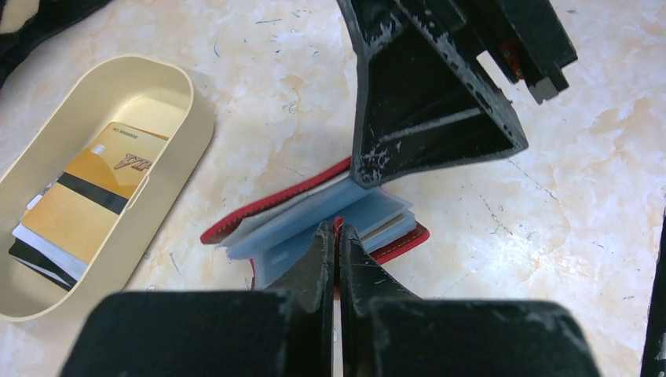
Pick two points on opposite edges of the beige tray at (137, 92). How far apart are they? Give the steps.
Physical span ~ 10.8 cm
Opposite edges: (22, 153), (155, 232)
Apparent span = sqrt((155 - 22)**2 + (232 - 153)**2) = 155 px
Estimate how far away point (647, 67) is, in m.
0.255
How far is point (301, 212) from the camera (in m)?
0.167
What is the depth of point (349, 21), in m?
0.099
